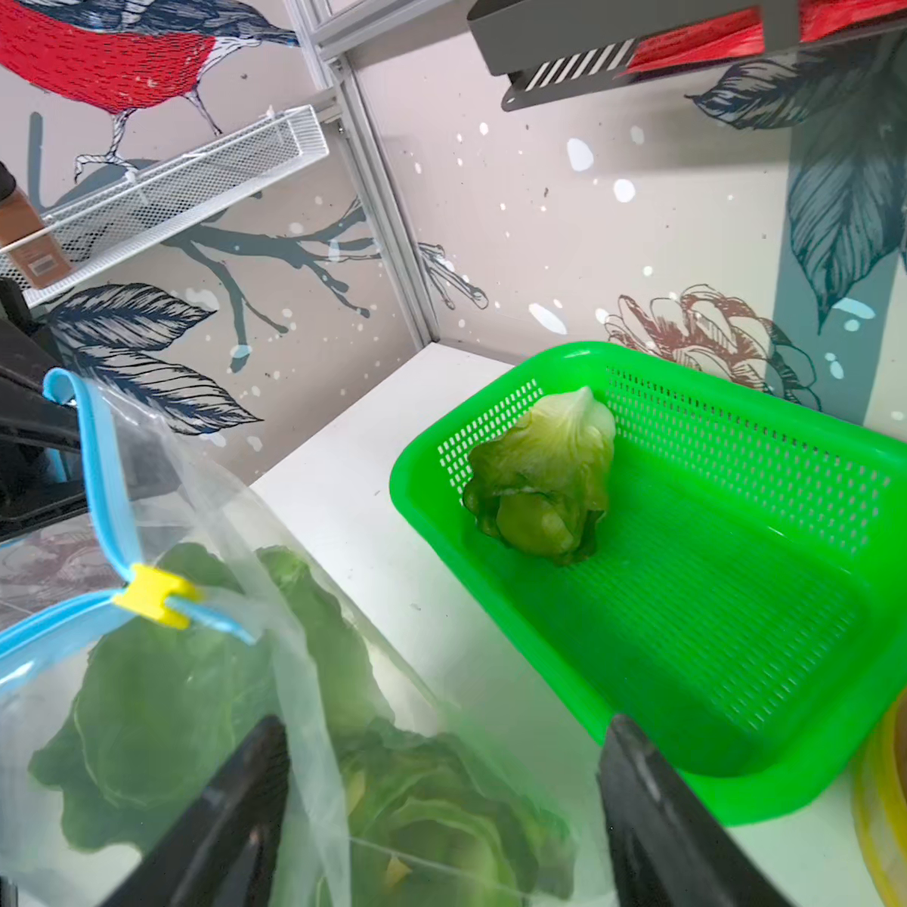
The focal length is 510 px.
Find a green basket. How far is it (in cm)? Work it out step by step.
Location: (802, 549)
Edge pixels: (494, 382), (894, 697)
Size in the image = sqrt((894 - 494)**2 + (697 - 382)**2) = 509 px
Real size ~ 37.3 cm
Distance from the camera = focal length * real size / size in the image = 510 * 37.3 / 509 = 37.4 cm
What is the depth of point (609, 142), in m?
0.513
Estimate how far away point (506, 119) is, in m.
0.581
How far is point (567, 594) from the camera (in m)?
0.437
